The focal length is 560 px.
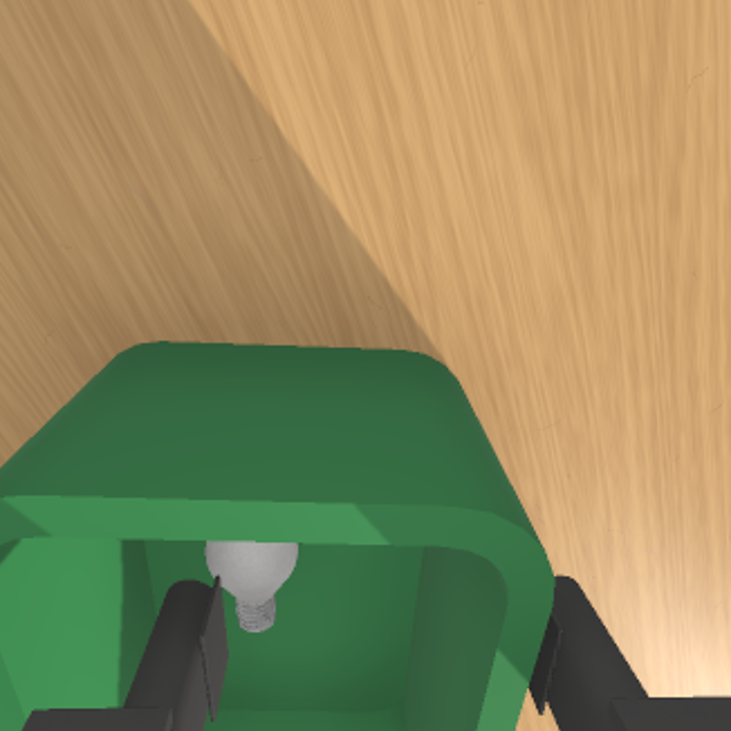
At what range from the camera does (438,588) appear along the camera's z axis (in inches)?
5.69

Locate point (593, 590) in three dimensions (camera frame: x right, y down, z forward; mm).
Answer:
(78, 78, 183)

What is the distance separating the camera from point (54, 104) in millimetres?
128

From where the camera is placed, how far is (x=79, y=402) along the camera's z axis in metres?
0.111

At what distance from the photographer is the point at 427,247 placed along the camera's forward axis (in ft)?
0.466

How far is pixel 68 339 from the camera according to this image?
0.476ft

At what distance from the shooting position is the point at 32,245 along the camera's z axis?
13.7 cm

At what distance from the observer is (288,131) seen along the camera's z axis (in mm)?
132

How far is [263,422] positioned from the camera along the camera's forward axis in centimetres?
10.5
